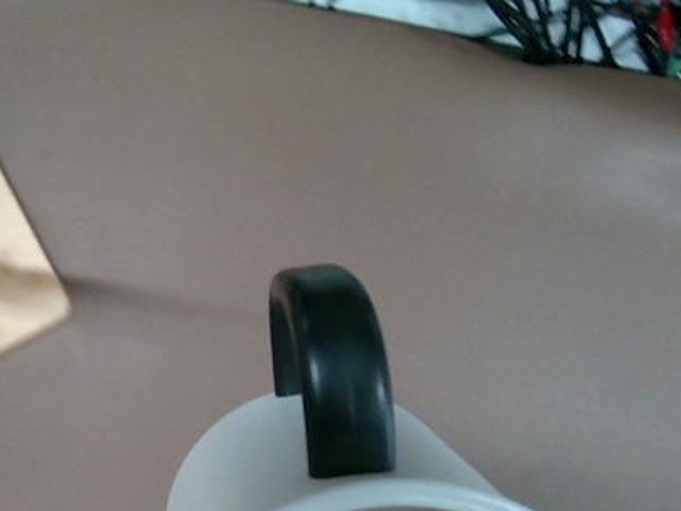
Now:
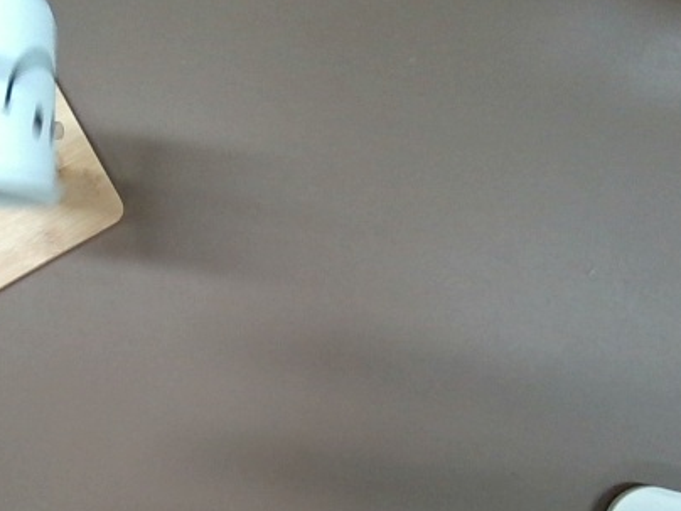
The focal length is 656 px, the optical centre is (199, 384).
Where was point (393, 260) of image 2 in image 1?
hidden
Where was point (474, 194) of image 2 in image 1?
[436, 296]
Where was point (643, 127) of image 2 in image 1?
[606, 232]
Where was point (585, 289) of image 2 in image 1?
[559, 396]
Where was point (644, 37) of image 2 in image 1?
[599, 146]
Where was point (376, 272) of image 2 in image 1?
hidden
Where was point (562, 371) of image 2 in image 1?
[539, 484]
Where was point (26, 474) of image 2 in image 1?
out of view
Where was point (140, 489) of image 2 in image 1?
out of view
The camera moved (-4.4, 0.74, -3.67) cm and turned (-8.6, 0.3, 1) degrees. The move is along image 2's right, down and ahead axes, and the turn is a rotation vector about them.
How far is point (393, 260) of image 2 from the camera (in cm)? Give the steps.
Match in image 1: hidden, so can't triangulate
Estimated depth ≈ 54.5 cm
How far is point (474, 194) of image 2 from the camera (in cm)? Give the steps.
Match in image 1: (436, 296)
Lens distortion: small
With the camera's turn undone = (436, 296) rotated by (8.6, -0.3, -1) degrees = (437, 189)
Parallax in x = 437 - 474 = -37 px
Pixels from centre = 437 - 199 = 238 px
Depth = (focal length * move right - pixels from centre * move ahead) / parallax = (656 * (-4.4) - 238 * (-3.67)) / (-37) = (-2886.4 - (-873.46)) / (-37) = -2012.94 / (-37) = 54.4 cm
